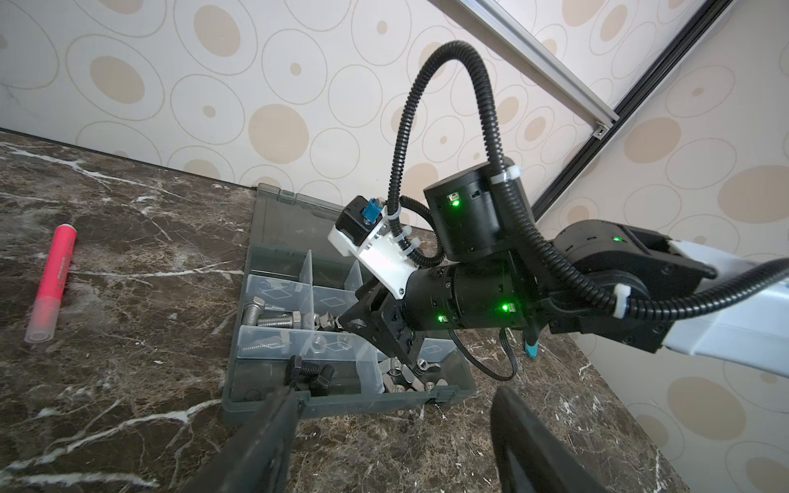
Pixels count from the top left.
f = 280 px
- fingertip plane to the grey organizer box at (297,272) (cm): 29
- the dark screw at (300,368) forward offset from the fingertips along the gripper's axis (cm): 16
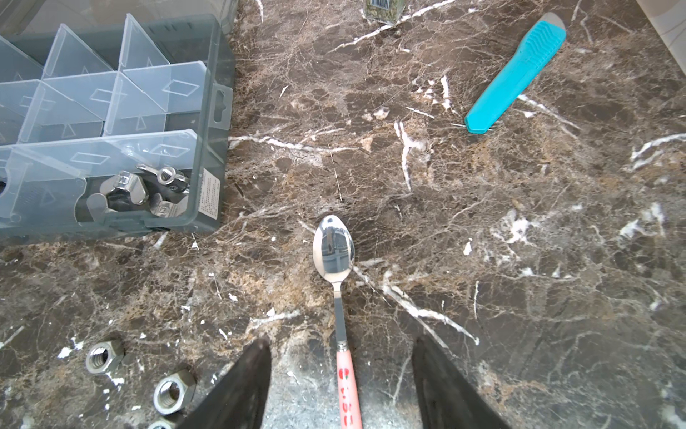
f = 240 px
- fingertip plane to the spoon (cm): 10
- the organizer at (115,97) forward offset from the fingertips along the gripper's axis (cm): 16
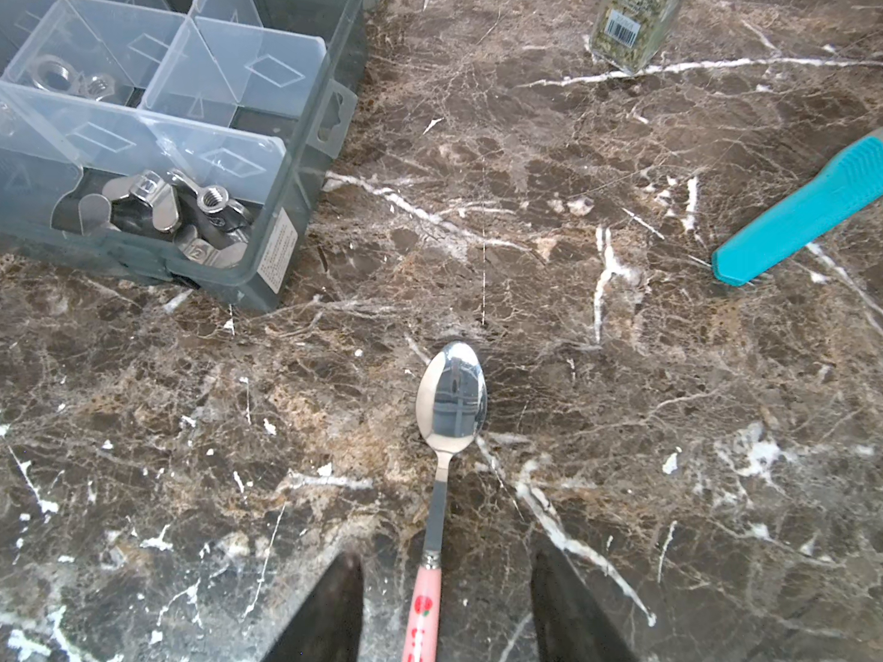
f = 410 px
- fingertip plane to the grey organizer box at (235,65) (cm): 22
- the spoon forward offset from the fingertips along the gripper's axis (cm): 10
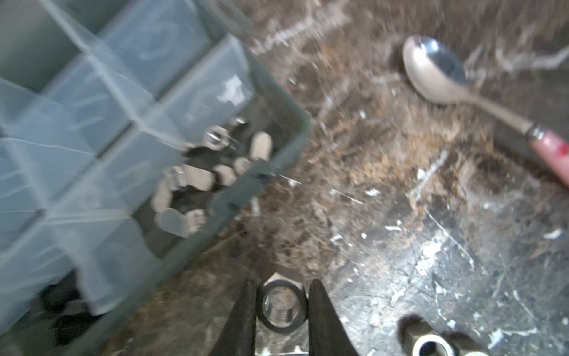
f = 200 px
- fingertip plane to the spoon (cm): 9
